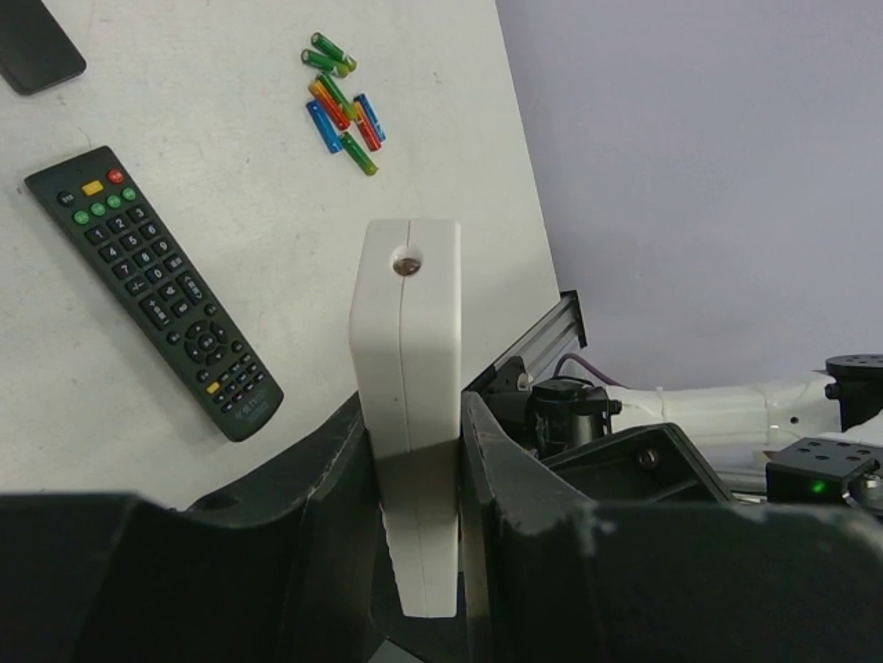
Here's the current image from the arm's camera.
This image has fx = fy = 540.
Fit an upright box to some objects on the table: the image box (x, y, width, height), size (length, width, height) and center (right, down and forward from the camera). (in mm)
- black remote control: [25, 146, 259, 296], [180, 46, 25], [-161, -15, 318] mm

